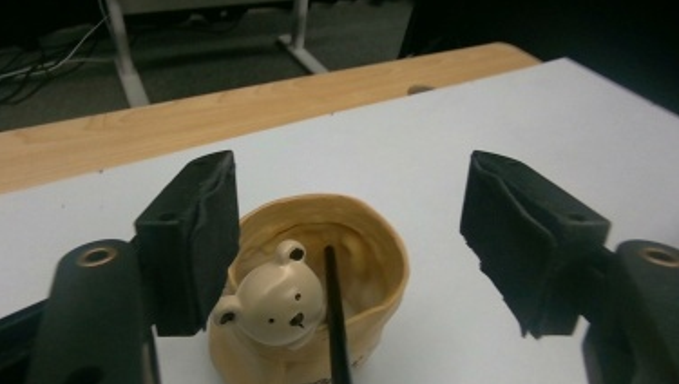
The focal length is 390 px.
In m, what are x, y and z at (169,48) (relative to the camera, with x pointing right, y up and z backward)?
(-0.763, 0.644, -1.728)

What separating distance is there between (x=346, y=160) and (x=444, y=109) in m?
0.147

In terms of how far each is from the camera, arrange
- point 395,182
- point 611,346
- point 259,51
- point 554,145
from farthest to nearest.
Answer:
point 259,51 > point 554,145 > point 395,182 > point 611,346

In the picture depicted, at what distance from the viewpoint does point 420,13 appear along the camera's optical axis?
4.601 ft

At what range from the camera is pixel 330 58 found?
6.130ft

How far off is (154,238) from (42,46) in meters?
2.035

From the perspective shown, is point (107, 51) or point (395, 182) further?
point (107, 51)

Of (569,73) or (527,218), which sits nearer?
(527,218)

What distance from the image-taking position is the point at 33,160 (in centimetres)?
29.5

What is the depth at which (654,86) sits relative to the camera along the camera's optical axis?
791 millimetres

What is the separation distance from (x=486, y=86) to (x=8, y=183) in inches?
18.65

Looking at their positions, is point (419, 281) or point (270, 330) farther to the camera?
point (419, 281)

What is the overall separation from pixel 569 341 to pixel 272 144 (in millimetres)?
250

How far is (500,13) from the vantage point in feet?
3.759

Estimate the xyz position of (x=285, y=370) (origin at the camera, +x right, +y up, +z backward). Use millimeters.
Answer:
(-21, -69, -149)

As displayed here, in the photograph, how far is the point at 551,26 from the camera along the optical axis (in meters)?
0.991

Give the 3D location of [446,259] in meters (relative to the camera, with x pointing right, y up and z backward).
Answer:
(0.072, -0.046, -0.270)

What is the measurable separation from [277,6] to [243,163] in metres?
2.103

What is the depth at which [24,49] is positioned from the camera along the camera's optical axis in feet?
5.116

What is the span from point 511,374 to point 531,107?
326 millimetres

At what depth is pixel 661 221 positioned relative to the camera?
0.338 metres

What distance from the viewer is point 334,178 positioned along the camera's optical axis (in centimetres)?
31.0

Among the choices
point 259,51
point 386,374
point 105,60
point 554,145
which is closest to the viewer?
point 386,374
